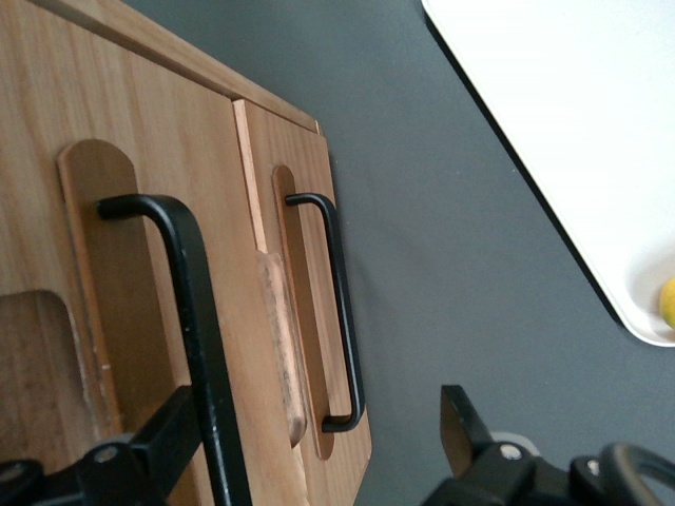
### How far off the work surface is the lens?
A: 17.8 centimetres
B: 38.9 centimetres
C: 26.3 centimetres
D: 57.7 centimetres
B

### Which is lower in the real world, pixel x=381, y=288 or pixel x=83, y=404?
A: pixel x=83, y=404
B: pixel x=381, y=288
B

